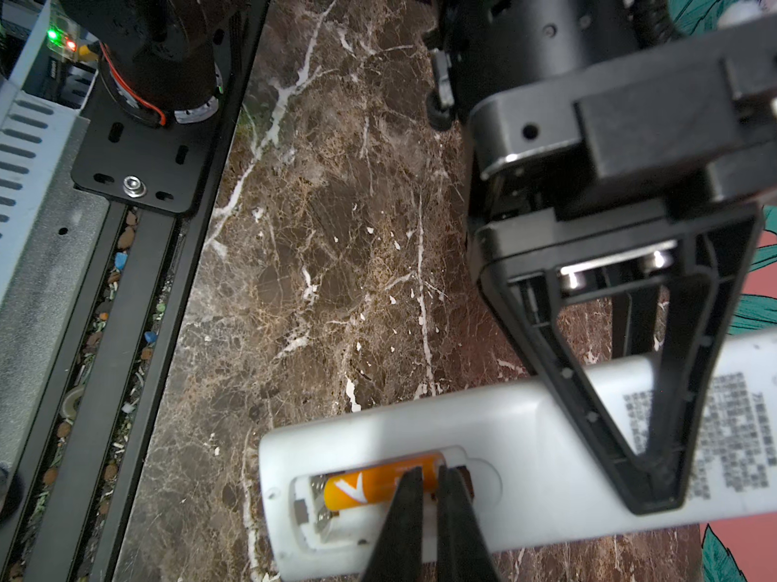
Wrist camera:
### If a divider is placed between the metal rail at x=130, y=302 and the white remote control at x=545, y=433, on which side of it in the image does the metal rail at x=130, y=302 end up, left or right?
left

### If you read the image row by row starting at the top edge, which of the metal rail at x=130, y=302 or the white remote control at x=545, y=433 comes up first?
the metal rail

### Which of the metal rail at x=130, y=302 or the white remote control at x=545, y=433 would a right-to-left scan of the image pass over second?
the metal rail

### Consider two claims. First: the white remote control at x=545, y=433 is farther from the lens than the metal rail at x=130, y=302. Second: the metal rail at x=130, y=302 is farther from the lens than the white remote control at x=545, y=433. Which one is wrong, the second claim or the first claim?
the first claim

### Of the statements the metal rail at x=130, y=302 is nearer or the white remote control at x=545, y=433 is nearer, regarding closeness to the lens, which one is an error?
the metal rail is nearer

